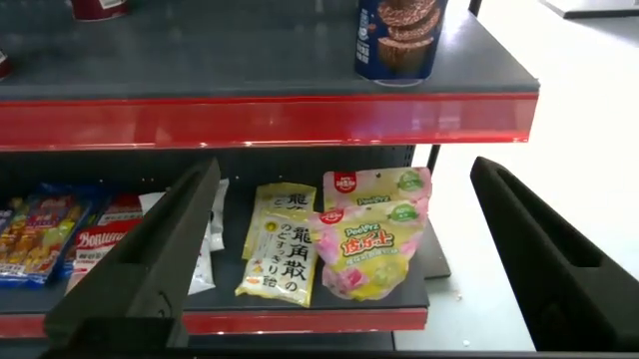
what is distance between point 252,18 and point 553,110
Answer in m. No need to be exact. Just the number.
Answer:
2.04
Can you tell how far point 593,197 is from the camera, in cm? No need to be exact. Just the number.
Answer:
146
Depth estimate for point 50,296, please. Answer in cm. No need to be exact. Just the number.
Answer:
58
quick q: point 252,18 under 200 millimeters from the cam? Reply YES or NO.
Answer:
NO
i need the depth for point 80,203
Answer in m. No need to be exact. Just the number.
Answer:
0.70
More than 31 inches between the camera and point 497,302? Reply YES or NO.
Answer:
YES
